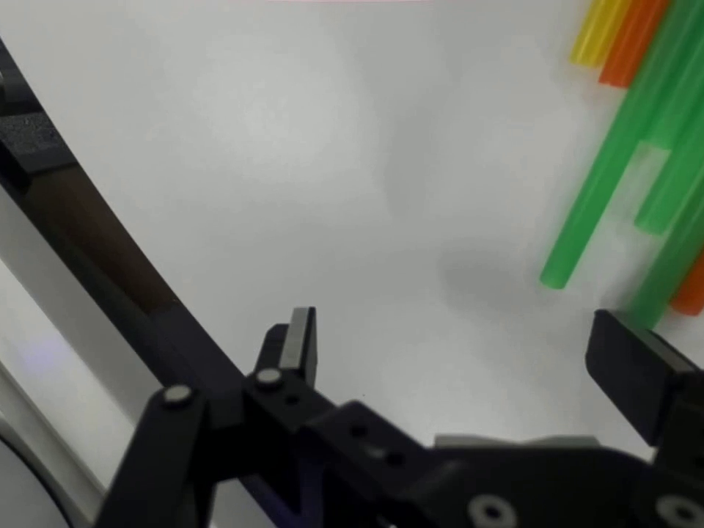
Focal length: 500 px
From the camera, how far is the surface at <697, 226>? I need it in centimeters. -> about 13.1 centimeters
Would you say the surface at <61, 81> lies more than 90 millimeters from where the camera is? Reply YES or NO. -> YES
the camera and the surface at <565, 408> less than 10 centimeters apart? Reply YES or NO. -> NO
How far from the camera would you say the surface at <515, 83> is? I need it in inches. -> about 5.5 inches
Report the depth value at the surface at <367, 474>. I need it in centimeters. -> about 7.8 centimeters
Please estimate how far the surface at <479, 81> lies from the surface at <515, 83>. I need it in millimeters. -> about 10 millimeters
